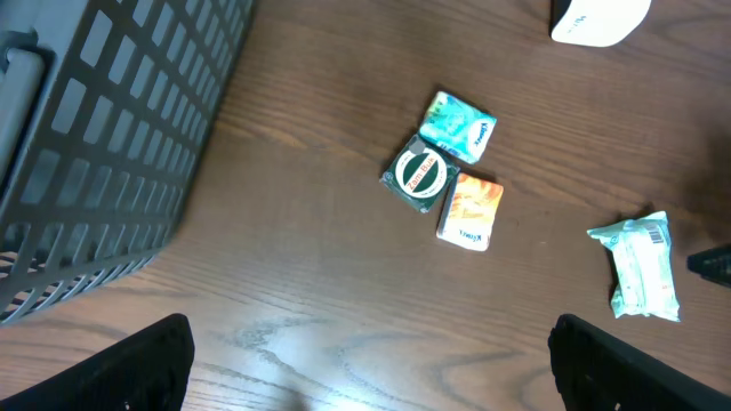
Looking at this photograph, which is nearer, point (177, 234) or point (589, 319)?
point (177, 234)

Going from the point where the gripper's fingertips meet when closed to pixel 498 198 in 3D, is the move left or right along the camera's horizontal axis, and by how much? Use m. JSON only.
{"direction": "right", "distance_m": 0.143}

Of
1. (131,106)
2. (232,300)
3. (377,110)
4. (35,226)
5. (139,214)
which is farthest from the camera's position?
(377,110)

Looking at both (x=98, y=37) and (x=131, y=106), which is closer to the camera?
(x=98, y=37)

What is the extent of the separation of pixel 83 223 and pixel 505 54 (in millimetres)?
452

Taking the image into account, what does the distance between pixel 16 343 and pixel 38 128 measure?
36.3cm

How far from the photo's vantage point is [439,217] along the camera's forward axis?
42.4cm

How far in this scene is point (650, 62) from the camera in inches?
18.31

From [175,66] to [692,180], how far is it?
57.8 centimetres

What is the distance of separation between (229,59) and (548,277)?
0.431 metres

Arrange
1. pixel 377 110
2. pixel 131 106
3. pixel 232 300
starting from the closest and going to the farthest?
pixel 131 106
pixel 232 300
pixel 377 110

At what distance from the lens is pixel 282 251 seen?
0.408m

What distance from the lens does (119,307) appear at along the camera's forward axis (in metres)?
0.390

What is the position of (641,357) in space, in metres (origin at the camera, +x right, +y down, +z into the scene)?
(0.051, 0.029, 0.069)

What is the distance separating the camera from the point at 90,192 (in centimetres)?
21.0

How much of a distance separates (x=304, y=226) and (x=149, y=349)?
1.100ft

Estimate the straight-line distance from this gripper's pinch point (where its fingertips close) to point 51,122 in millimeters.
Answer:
168

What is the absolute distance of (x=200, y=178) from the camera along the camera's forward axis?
0.407 m

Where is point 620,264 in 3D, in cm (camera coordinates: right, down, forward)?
(29.4, 6.8, 42.8)

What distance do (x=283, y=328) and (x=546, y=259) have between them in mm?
309

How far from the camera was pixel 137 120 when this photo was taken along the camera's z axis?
236mm

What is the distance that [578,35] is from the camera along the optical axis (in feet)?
1.449

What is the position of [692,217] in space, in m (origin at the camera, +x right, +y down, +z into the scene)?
(0.399, 0.014, 0.451)

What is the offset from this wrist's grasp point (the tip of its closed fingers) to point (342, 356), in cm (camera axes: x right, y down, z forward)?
(-2.8, 13.1, 30.9)

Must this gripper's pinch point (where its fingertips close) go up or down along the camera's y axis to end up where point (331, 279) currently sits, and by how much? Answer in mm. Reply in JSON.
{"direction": "down", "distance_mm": 47}

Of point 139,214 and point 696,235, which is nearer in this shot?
point 139,214

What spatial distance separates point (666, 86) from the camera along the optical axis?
1.521ft
